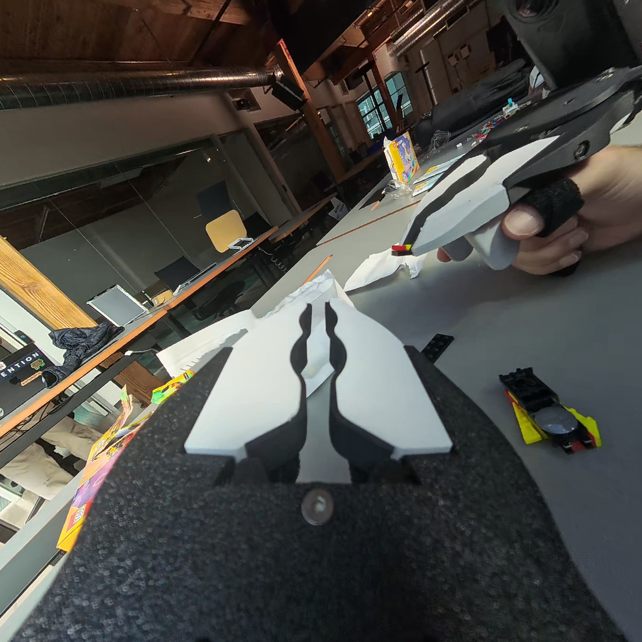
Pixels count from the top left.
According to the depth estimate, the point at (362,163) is 4.38 metres from the camera.
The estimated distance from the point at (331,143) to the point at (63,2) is 3.49 metres.
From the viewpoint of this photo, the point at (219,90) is 3.88 metres away.
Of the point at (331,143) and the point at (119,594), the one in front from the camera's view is the point at (119,594).
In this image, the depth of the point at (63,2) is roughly 2.59 metres.
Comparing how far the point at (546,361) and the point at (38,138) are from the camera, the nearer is the point at (546,361).
